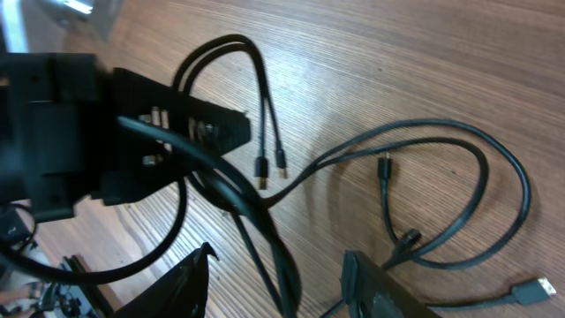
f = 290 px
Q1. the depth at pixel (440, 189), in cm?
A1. 26.7 cm, roughly.

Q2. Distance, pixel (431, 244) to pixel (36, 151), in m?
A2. It's about 0.291 m.

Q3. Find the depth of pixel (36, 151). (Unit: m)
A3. It's about 0.105 m away.

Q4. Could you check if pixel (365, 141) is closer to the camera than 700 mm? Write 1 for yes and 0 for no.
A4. 1

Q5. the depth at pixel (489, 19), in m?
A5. Around 0.269 m.

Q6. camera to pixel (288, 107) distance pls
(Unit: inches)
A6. The depth is 13.7 in.

